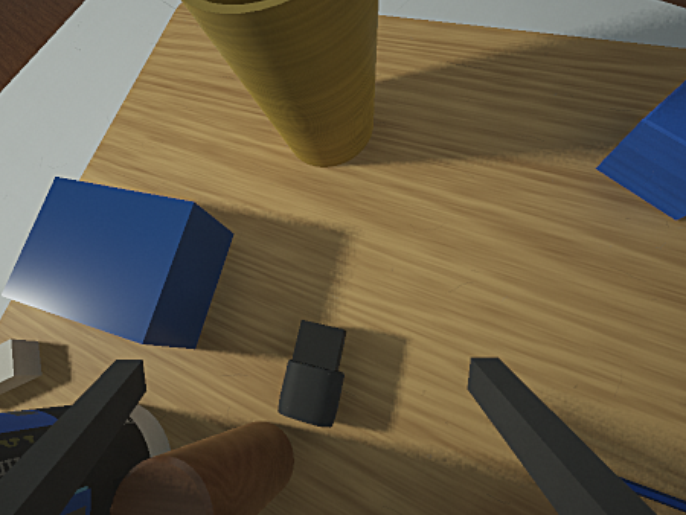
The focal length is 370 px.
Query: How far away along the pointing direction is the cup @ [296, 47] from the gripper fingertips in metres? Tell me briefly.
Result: 0.028 m along the approach axis.
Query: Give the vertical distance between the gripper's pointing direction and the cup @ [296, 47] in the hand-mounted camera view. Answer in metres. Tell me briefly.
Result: Around 0.092 m up, I think.
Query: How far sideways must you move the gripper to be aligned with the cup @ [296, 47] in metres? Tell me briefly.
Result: About 0.003 m to the left, I think.
